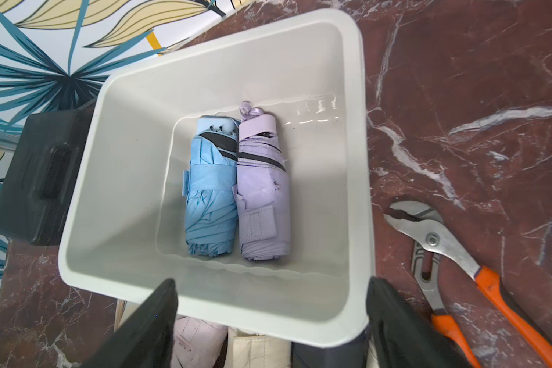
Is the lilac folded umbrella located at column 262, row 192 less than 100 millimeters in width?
yes
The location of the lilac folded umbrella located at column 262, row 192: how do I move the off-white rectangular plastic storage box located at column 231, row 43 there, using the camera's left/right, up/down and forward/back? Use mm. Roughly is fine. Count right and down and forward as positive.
(+26, +137, +55)
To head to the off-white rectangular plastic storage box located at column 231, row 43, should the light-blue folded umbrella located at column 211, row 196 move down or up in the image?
up
